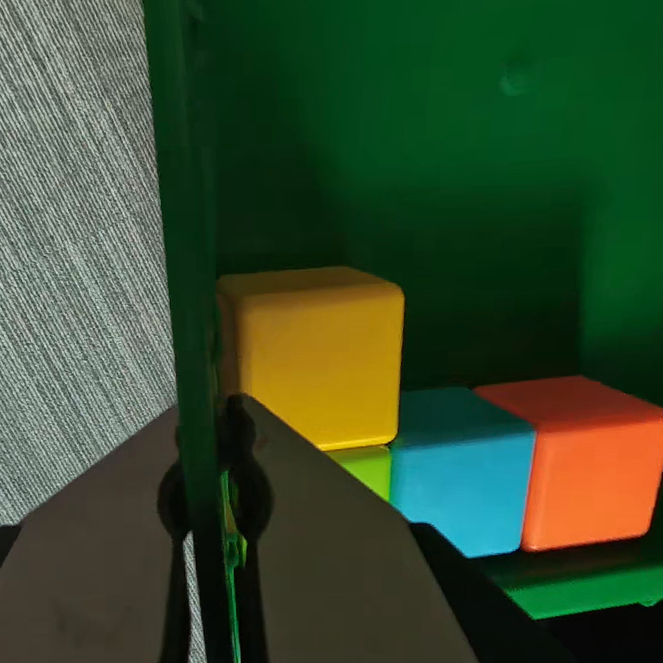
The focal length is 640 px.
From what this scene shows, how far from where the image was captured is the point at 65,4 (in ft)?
3.239

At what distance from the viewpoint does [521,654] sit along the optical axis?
0.074m

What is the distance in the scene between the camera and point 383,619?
0.076 metres

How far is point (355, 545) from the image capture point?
89 mm

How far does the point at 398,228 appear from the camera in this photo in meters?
0.191

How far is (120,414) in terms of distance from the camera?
38.28 inches

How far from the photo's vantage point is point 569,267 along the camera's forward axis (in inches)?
8.35
